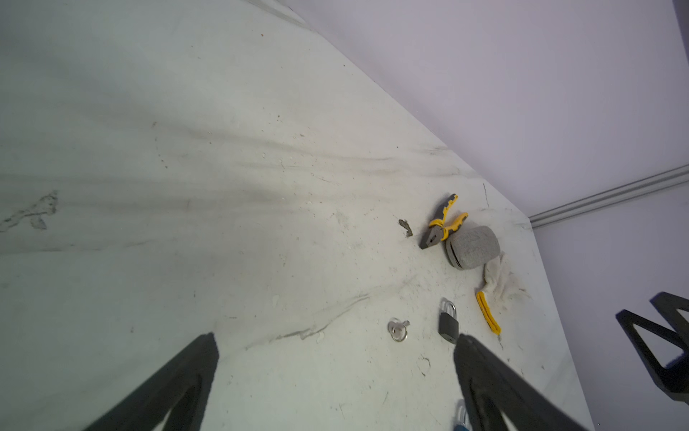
Input: Say someone nudges the padlock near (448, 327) straight away from the middle of the picture. Would it slide right or left?
Output: right
Input: If a tool sits on the right side of the padlock in the camera's view and pushes it sideways, will the padlock move away from the gripper?
Output: no
Input: If the grey pouch were slid straight up to the top edge of the photo, would it still be in the left half?
Output: no
